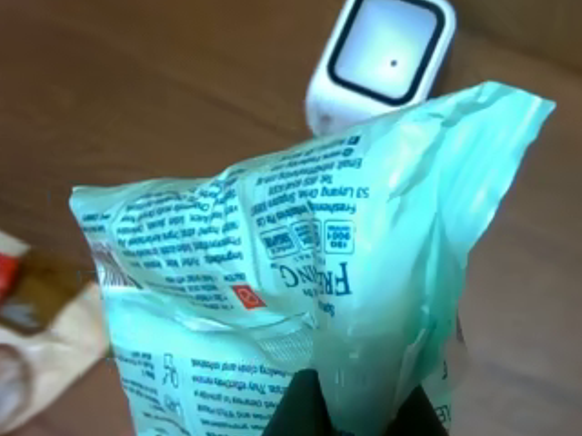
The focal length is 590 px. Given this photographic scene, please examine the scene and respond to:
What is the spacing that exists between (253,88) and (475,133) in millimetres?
466

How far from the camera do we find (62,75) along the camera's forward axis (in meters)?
0.57

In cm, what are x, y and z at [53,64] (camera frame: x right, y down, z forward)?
(-22.0, -14.5, 57.8)

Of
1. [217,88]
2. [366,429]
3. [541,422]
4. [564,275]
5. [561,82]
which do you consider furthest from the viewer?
[217,88]

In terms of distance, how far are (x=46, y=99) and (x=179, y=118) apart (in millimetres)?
129

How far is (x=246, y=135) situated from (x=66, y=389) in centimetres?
24.0

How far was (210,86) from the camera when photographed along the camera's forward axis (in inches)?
21.32

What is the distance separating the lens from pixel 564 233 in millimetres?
439

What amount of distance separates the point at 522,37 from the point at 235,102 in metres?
0.26

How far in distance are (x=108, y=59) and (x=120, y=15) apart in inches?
2.04

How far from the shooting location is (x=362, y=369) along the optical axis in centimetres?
7.9

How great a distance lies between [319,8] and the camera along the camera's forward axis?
0.56 metres

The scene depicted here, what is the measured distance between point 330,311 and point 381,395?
0.01 metres

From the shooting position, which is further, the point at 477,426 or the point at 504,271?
the point at 504,271

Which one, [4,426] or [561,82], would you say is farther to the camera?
[561,82]

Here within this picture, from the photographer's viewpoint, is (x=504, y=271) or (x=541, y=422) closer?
(x=541, y=422)

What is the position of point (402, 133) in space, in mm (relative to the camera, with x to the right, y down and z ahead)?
(16, -12, 82)

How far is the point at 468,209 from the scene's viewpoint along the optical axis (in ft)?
0.28

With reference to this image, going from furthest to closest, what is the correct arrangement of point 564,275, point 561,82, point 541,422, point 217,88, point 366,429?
point 217,88 → point 561,82 → point 564,275 → point 541,422 → point 366,429

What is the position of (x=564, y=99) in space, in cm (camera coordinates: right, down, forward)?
(23.7, -10.3, 48.0)

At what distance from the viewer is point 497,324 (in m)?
0.42

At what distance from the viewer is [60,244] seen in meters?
0.51

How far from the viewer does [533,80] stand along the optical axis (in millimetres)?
491
